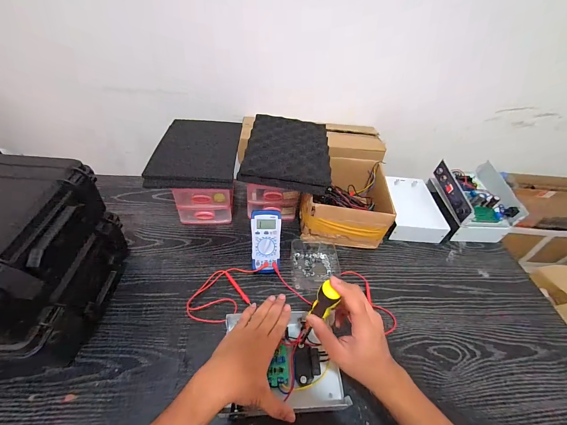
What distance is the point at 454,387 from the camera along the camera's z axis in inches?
18.29

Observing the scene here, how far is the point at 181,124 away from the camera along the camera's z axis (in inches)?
26.78

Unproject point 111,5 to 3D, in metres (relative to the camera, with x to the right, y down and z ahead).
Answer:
(-0.701, -0.844, 1.032)

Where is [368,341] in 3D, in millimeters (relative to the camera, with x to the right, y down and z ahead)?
(103, 157, 310)

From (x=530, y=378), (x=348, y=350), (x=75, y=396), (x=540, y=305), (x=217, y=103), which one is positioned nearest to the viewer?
(x=348, y=350)

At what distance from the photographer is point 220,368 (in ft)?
1.14

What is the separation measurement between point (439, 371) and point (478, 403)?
0.07 metres

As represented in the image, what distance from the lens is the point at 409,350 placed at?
0.50 metres

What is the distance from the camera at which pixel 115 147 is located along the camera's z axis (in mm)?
1222

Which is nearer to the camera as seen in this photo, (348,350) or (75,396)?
(348,350)

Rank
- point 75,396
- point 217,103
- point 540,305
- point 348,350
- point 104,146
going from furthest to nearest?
1. point 217,103
2. point 104,146
3. point 540,305
4. point 75,396
5. point 348,350

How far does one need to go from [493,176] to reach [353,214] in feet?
1.55

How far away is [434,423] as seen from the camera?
11.89 inches

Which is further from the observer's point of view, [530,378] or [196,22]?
[196,22]

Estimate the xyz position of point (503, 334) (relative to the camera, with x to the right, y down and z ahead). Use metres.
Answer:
(0.468, 0.260, 0.541)

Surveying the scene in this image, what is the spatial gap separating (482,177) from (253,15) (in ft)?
4.08

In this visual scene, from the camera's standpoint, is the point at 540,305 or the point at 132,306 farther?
the point at 540,305

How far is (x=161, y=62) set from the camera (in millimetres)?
1223

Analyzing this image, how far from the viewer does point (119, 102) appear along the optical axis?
46.56 inches

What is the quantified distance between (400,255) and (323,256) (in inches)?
7.92

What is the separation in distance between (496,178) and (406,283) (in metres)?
0.42

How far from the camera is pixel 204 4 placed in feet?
3.83

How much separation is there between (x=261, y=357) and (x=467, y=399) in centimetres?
38.8
